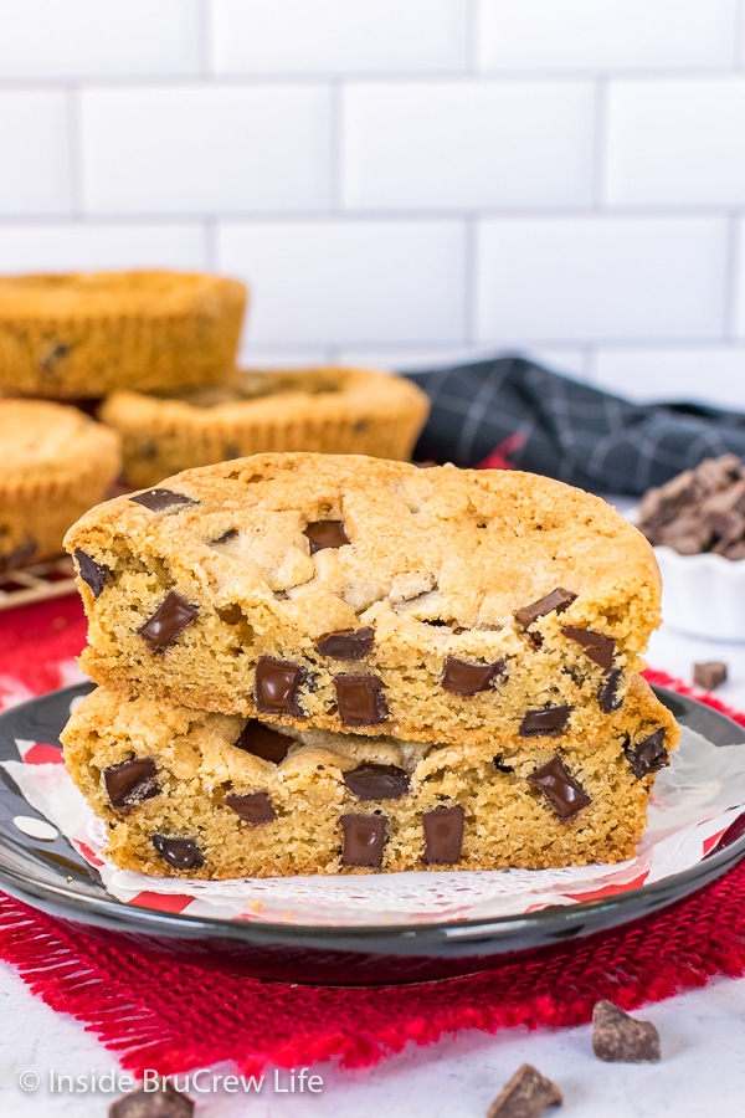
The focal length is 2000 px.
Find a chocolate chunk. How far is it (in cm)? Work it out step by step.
Location: (559, 788)
Endpoints: (539, 765), (580, 810)
Size in pixels = √((580 − 539)² + (810 − 765)²) = 61 px
Physical size ≈ 1.1 cm
Distance from the camera = focal length × physical size / size in pixels = 2000 × 1.1 / 61 = 36.1 cm
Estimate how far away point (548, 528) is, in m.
0.385
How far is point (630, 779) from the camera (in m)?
0.363
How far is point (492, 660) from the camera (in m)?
0.352
